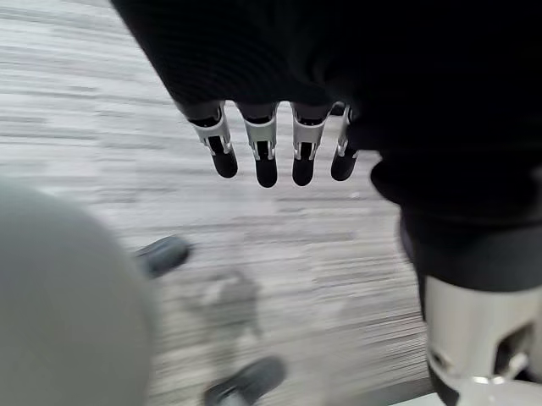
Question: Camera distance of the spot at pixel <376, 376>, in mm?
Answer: 664 millimetres

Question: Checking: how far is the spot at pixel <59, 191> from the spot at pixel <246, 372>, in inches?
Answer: 21.7 inches

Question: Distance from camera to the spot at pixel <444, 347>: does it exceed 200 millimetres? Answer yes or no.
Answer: No

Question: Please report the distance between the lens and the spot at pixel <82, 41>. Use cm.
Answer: 64.9 centimetres

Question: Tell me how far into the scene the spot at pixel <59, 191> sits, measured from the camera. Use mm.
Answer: 555 millimetres

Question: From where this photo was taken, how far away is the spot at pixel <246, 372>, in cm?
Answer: 58.1 centimetres

